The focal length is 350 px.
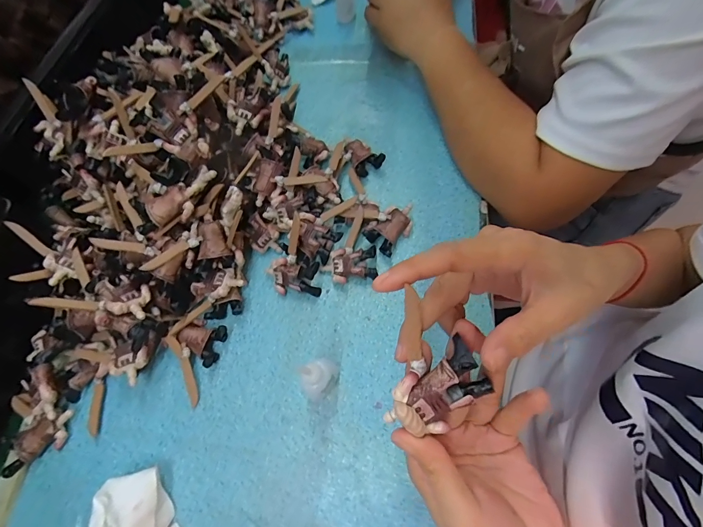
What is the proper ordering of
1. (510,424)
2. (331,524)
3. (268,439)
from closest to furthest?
(510,424), (331,524), (268,439)

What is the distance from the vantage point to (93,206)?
1.128 ft

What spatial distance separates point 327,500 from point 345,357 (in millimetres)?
117

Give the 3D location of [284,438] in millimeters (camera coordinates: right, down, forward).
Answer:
(-60, 155, 307)

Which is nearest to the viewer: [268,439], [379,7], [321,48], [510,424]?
[510,424]

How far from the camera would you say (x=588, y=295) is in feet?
0.599

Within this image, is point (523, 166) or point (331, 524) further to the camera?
point (523, 166)

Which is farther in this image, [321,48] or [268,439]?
[321,48]

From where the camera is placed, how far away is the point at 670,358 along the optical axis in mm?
244

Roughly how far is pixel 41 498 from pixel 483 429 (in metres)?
0.376

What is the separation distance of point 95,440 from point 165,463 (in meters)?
0.071

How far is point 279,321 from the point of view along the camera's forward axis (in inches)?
13.72

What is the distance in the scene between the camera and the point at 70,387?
31.7cm

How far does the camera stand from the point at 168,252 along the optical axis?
0.313 meters

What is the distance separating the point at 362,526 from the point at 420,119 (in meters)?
0.430

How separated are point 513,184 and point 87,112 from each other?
42.9 centimetres

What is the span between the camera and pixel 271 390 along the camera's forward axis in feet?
1.063

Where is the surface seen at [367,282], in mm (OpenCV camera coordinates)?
(16, 20, 355)

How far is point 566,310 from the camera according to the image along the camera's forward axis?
0.178 m

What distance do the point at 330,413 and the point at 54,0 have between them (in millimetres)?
663

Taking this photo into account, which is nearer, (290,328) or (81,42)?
(290,328)

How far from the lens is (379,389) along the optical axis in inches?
12.55

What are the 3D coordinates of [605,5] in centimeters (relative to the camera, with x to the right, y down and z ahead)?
(20.8, -21.2, 28.4)
